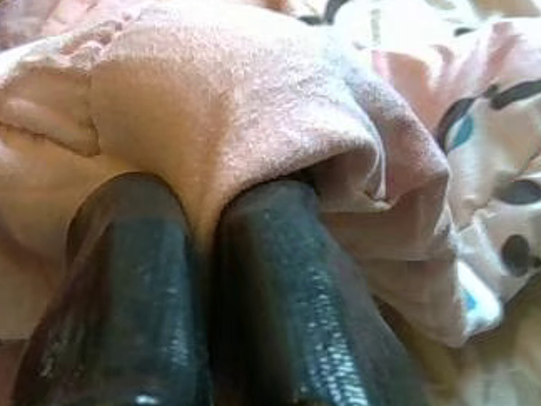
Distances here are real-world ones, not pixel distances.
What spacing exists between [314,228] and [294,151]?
0.60 inches

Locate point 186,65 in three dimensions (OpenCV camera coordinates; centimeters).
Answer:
(-1.2, -1.9, 9.1)

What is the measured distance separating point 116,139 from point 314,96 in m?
0.029

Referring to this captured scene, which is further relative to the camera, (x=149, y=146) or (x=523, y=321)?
(x=523, y=321)

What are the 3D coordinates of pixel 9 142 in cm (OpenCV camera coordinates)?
(-4.7, -1.1, 11.6)

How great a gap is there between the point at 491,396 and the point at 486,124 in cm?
14.6

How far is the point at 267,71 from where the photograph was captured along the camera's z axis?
0.298 feet

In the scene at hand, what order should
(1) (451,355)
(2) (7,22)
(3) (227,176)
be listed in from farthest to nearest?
1. (2) (7,22)
2. (1) (451,355)
3. (3) (227,176)

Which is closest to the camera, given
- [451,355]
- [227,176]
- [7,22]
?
[227,176]

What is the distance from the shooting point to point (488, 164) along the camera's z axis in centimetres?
38.2

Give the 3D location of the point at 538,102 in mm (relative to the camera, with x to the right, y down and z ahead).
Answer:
(135, -50, 366)

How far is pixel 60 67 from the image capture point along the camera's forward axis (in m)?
0.111

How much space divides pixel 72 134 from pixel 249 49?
0.032 metres

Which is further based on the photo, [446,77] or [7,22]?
[7,22]

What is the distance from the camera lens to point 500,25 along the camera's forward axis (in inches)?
16.10

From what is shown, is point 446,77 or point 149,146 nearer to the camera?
point 149,146

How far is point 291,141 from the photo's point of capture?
8.1 cm

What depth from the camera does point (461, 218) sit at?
380 millimetres

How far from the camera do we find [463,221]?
14.93 inches

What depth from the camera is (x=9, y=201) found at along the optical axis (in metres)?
0.113

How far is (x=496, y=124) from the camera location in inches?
15.01

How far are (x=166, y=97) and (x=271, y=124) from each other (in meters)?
0.017
